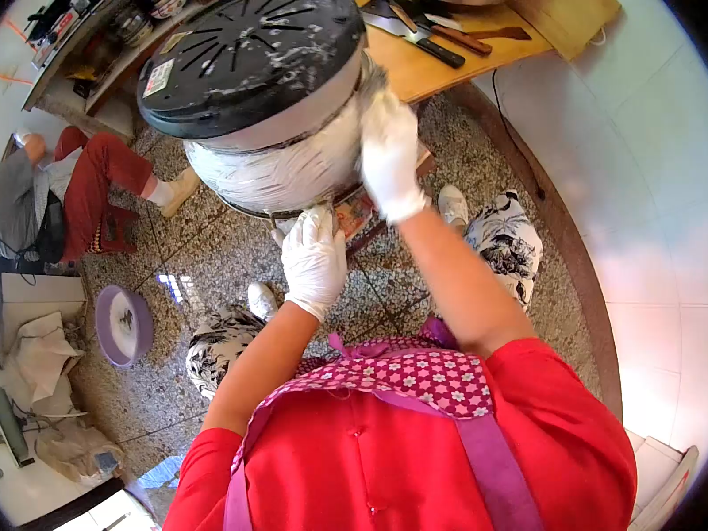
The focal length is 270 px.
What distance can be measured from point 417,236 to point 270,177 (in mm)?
178

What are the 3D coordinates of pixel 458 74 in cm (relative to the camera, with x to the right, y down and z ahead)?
(20.3, -35.5, 39.2)

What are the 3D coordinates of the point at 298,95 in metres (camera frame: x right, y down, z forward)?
(-0.045, -0.144, 0.195)

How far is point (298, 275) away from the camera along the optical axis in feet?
1.194

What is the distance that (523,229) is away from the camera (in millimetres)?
363

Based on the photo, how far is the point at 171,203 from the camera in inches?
34.71

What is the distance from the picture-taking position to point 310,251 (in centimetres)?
35.8

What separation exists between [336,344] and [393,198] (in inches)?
6.97

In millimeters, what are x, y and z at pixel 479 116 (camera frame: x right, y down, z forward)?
(496, -574, 863)

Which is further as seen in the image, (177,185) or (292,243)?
(177,185)

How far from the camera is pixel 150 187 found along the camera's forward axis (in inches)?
29.87

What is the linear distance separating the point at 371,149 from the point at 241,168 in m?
0.149

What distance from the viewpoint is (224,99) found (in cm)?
18.0

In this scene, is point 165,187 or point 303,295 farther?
point 165,187

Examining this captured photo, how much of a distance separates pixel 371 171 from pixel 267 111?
0.435 ft

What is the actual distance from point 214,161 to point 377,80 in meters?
0.217

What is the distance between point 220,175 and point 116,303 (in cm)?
104.6

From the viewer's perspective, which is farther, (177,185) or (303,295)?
(177,185)

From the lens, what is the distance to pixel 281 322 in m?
0.334

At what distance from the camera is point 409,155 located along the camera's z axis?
0.287 meters

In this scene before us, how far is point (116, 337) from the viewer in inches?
33.41
